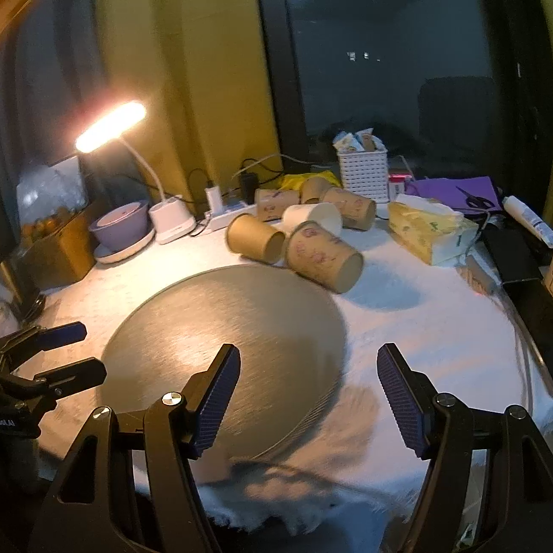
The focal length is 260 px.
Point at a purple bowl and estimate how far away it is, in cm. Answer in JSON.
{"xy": [121, 219], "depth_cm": 44.5}
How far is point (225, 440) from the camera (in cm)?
17.7
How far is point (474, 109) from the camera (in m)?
0.622
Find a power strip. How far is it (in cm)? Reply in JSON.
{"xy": [227, 213], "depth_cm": 54.1}
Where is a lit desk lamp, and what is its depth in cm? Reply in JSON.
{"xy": [112, 128], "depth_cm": 31.4}
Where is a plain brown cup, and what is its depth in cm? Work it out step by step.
Location: (255, 243)
Opposite edges: (248, 259), (266, 222)
Size in pixels = √((266 - 248)² + (259 - 222)²) = 41 px
Real size ≈ 6.2 cm
Depth = focal length × real size / size in pixels = 260 × 6.2 / 41 = 39.3 cm
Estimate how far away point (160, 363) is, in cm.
25.0
